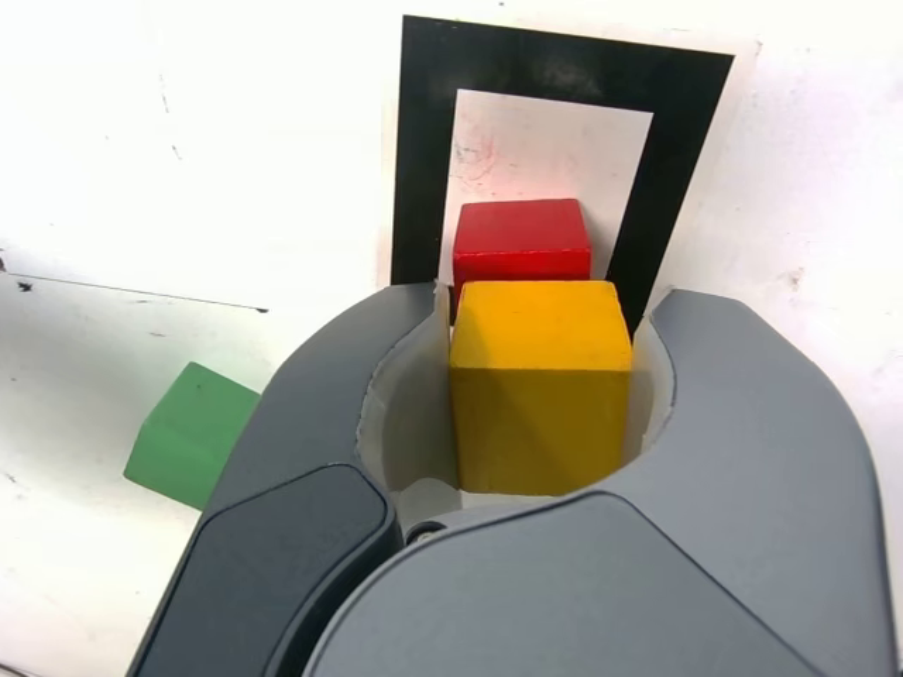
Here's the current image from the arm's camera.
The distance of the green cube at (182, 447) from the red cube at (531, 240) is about 15.8cm.
